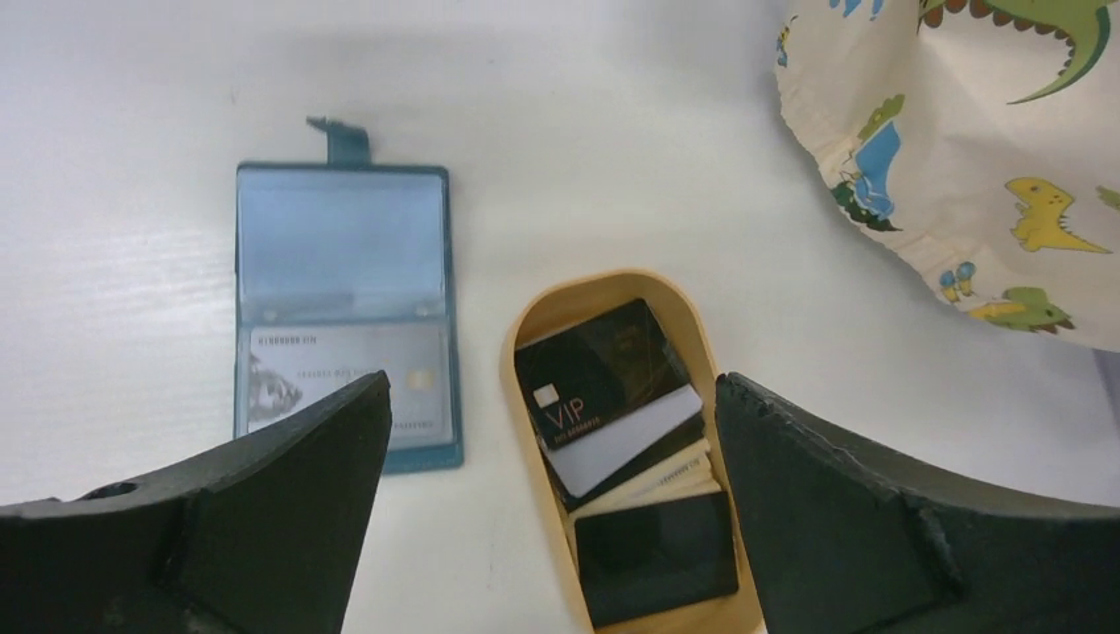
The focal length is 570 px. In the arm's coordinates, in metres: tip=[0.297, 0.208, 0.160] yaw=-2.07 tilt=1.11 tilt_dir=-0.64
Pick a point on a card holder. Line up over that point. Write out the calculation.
Card holder: at (344, 218)
Where the gripper would land: (471, 408)
Error right in the picture ≈ -0.068 m
Error up in the picture ≈ 0.093 m
Picture right, in the arm's axes = (cos(yaw), sin(yaw)) = (cos(-2.07), sin(-2.07)) = (-0.479, -0.878)
Picture up, in the arm's axes = (-sin(yaw), cos(yaw)) = (0.878, -0.479)
Move = error right * picture right + error up * picture up = -0.068 * (-0.479, -0.878) + 0.093 * (0.878, -0.479) = (0.114, 0.015) m
Target = tip + move = (0.297, 0.208) + (0.114, 0.015) = (0.411, 0.223) m
Distance to move = sqrt(0.114^2 + 0.015^2) = 0.115 m
Already lined up (within 0.02 m)? 0.115 >= 0.02, so no
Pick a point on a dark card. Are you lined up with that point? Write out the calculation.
Dark card: at (596, 370)
Where the gripper would land: (471, 408)
Error right in the picture ≈ 0.060 m
Error up in the picture ≈ 0.019 m
Picture right, in the arm's axes = (cos(yaw), sin(yaw)) = (cos(-2.07), sin(-2.07)) = (-0.479, -0.878)
Picture up, in the arm's axes = (-sin(yaw), cos(yaw)) = (0.878, -0.479)
Move = error right * picture right + error up * picture up = 0.060 * (-0.479, -0.878) + 0.019 * (0.878, -0.479) = (-0.012, -0.062) m
Target = tip + move = (0.297, 0.208) + (-0.012, -0.062) = (0.285, 0.146) m
Distance to move = sqrt((-0.012)^2 + (-0.062)^2) = 0.063 m
Lined up (within 0.02 m)? 0.063 >= 0.02, so no
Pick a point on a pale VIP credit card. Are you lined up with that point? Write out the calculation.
Pale VIP credit card: at (309, 359)
Where the gripper would land: (471, 408)
Error right in the picture ≈ -0.078 m
Error up in the picture ≈ 0.021 m
Picture right, in the arm's axes = (cos(yaw), sin(yaw)) = (cos(-2.07), sin(-2.07)) = (-0.479, -0.878)
Picture up, in the arm's axes = (-sin(yaw), cos(yaw)) = (0.878, -0.479)
Move = error right * picture right + error up * picture up = -0.078 * (-0.479, -0.878) + 0.021 * (0.878, -0.479) = (0.056, 0.058) m
Target = tip + move = (0.297, 0.208) + (0.056, 0.058) = (0.353, 0.266) m
Distance to move = sqrt(0.056^2 + 0.058^2) = 0.081 m
Lined up (within 0.02 m)? 0.081 >= 0.02, so no
